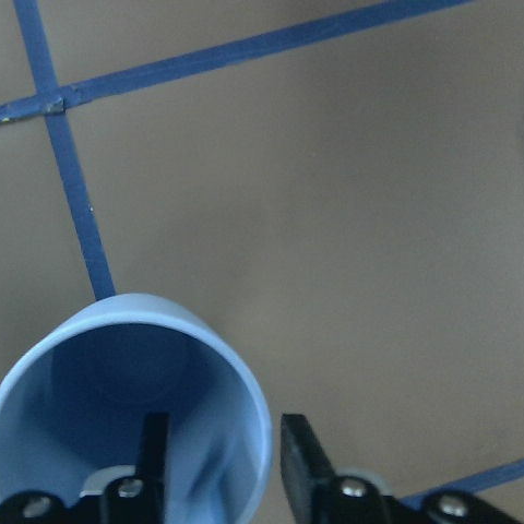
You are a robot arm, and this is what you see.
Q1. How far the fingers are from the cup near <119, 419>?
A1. 3.1 inches.

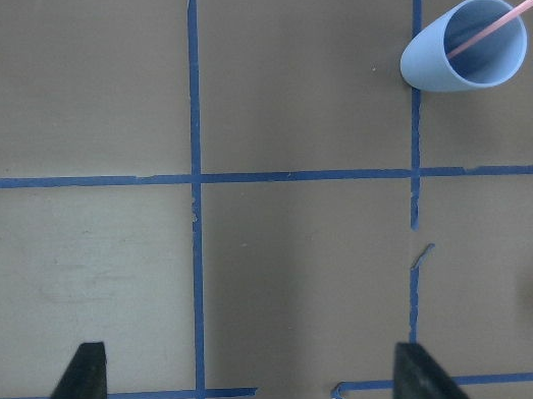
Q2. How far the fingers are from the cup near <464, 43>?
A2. 17.3 inches.

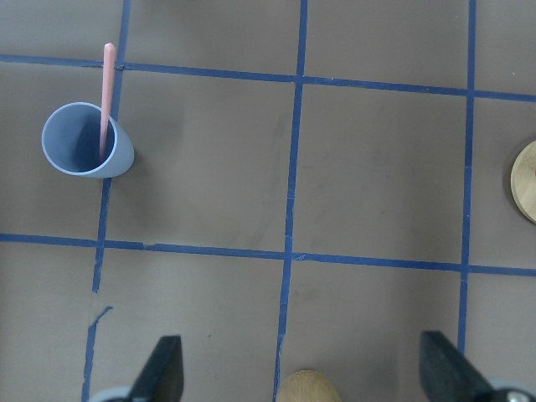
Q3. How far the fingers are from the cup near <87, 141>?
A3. 16.9 inches.

